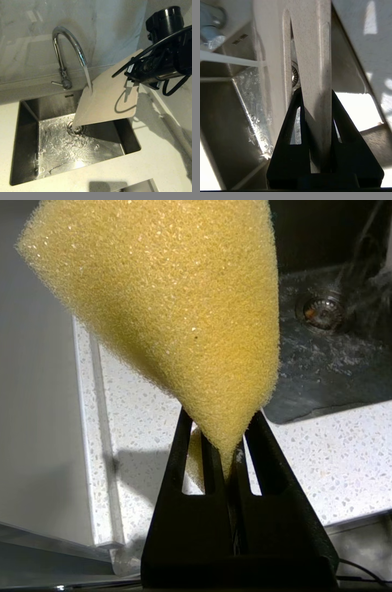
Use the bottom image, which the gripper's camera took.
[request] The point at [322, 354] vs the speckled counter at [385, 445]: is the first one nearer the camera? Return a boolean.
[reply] false
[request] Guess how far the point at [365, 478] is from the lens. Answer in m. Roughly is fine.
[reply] 0.33 meters
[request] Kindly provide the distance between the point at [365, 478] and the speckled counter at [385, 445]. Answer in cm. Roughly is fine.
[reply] 4 centimeters
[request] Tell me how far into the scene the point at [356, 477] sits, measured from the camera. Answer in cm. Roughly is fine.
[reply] 33 centimeters
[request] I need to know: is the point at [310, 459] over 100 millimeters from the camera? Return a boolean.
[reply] true
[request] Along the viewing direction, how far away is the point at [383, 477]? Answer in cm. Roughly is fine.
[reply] 33 centimeters
